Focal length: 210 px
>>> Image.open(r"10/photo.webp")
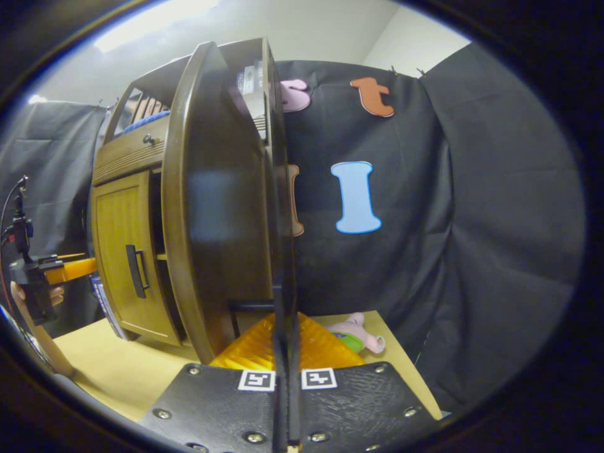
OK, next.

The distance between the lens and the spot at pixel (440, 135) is 30 inches.
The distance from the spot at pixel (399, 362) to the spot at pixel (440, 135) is 44 inches.
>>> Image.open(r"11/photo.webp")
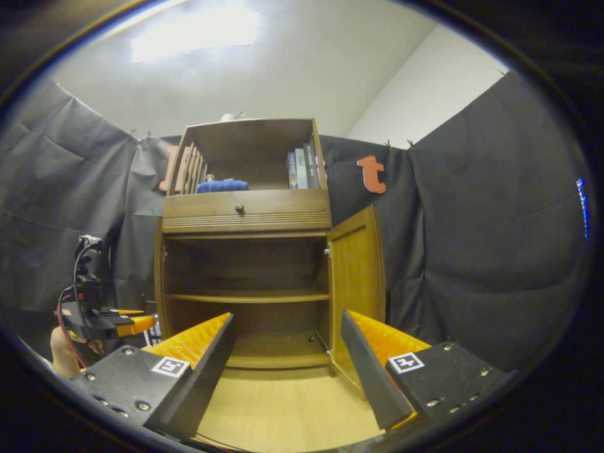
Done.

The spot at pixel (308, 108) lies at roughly 92 inches from the camera.
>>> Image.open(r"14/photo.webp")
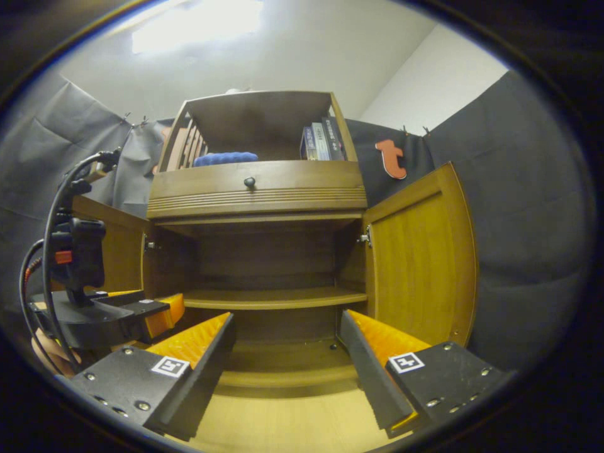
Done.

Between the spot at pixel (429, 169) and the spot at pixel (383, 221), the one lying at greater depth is the spot at pixel (429, 169).
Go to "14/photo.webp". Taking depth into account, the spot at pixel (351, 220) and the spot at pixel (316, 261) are 14 inches apart.
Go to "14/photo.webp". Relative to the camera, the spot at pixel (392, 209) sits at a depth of 15 inches.
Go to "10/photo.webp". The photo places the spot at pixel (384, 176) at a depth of 31 inches.
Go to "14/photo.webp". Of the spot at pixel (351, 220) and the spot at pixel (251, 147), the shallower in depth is the spot at pixel (351, 220).
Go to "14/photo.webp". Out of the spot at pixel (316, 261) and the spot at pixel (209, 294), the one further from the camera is the spot at pixel (316, 261).
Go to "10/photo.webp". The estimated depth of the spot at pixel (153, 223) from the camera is 15 inches.
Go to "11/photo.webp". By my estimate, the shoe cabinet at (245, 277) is 37 inches from the camera.
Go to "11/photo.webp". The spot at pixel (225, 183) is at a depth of 26 inches.
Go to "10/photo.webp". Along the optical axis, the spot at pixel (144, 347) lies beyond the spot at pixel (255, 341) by 13 inches.
